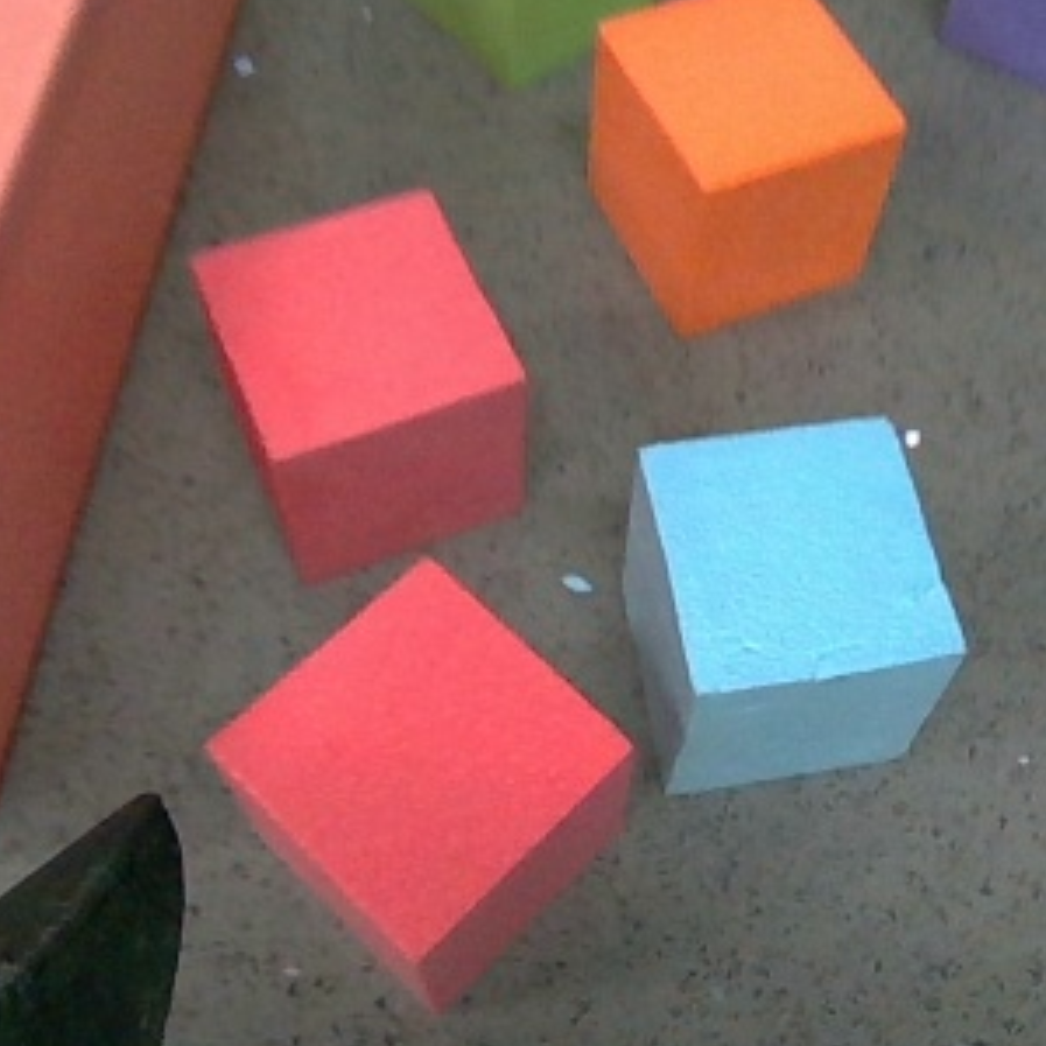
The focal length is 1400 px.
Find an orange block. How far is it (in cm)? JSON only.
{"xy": [746, 141], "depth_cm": 34.8}
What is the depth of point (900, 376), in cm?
39.4
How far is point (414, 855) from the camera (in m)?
0.259
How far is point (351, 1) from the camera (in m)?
0.447
